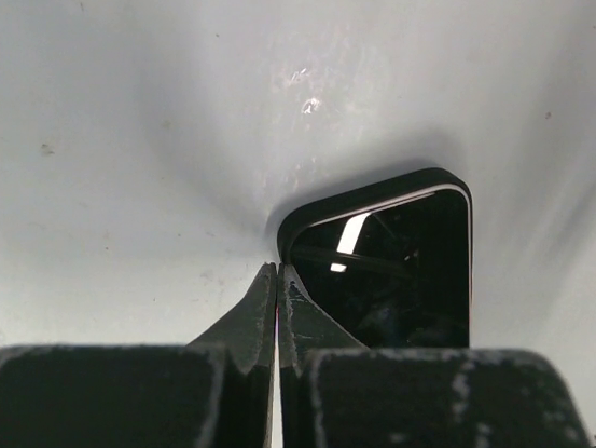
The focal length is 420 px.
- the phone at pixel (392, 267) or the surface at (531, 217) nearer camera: The phone at pixel (392, 267).
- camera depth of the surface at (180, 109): 5.0 in.
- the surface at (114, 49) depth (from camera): 4.5 in.
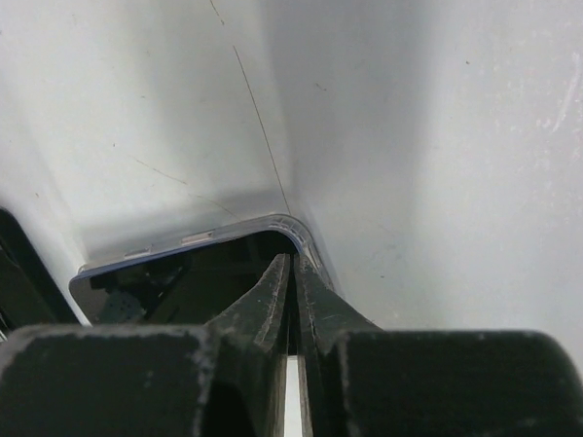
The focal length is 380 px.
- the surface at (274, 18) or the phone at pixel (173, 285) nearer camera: The surface at (274, 18).
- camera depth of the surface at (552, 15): 4.3 in.
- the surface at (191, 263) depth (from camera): 7.6 in.
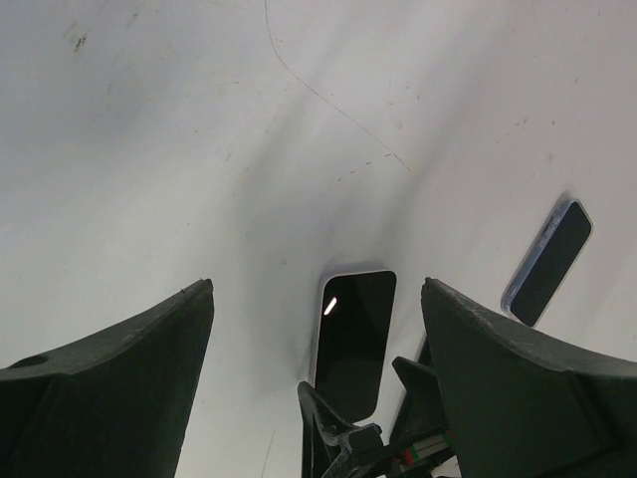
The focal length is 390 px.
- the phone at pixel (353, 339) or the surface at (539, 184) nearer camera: The phone at pixel (353, 339).
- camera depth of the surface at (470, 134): 13.3 in.
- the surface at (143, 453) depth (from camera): 3.5 in.
